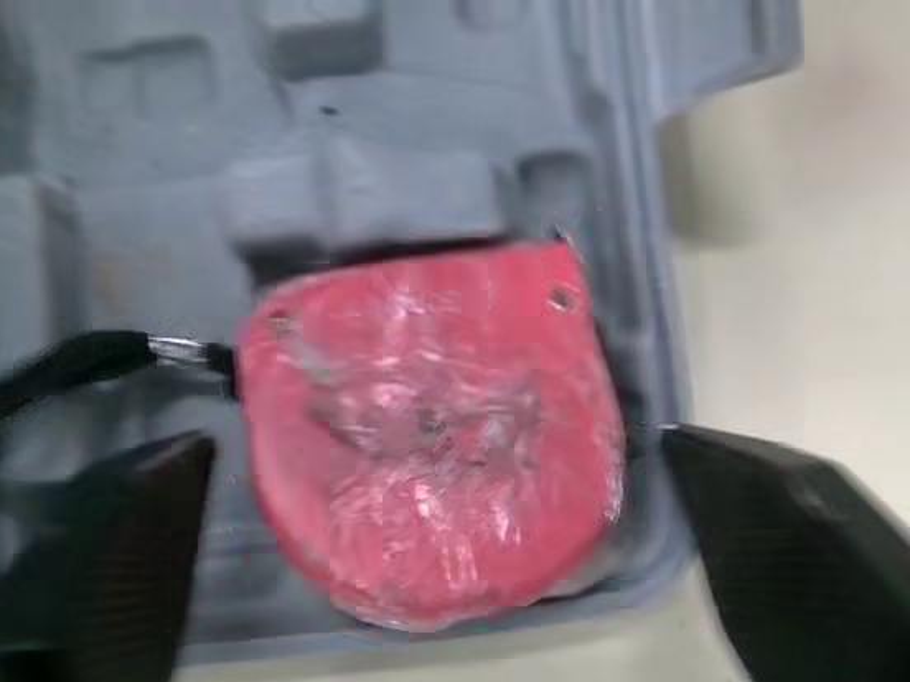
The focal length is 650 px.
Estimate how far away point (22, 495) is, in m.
0.113
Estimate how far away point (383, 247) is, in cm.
11.4
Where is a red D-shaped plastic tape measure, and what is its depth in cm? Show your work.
Location: (432, 411)
Edges: (254, 476), (615, 404)
Size in pixels = √((615 − 254)² + (476 − 404)²) = 368 px
Actual size ≈ 5.5 cm
Distance = focal length × actual size / size in pixels = 650 × 5.5 / 368 = 9.7 cm
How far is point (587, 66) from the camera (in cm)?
11.2
